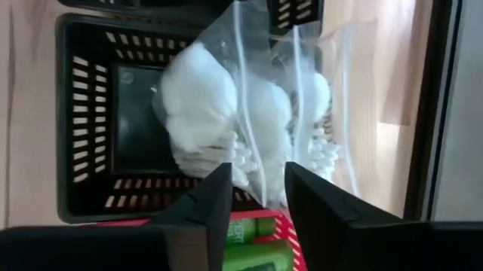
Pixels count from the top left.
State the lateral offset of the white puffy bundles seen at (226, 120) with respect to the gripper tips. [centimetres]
The horizontal offset in the image from the tool tip to the white puffy bundles seen at (226, 120) is 1.7 cm to the left.
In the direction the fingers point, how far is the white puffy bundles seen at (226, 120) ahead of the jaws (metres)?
Only counting the approach direction, the white puffy bundles seen at (226, 120) is forward of the fingertip plane by 0.033 m.
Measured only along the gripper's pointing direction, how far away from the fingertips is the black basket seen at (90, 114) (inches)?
The remaining forward travel before the fingers are even with the black basket seen at (90, 114) is 2.1 in.
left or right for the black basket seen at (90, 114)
Measured against the claw, the black basket seen at (90, 114) lies left.
